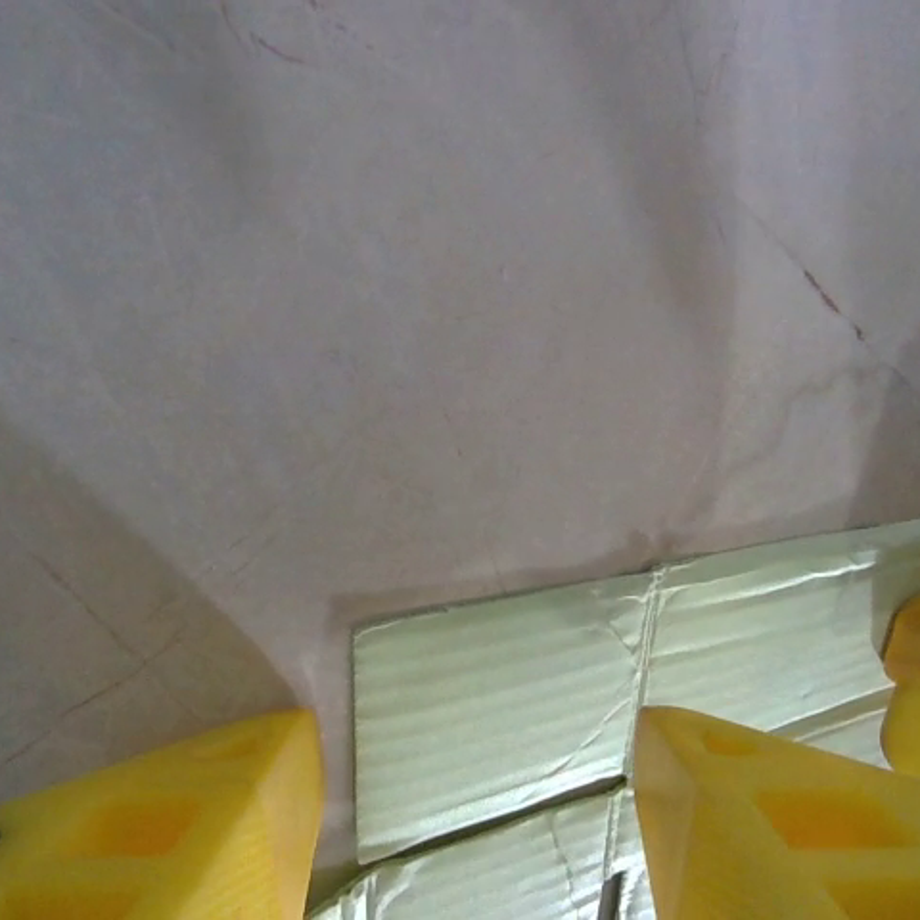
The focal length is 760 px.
sideways offset of the paper box at x=501, y=700 from fingertips - right 0.4 cm
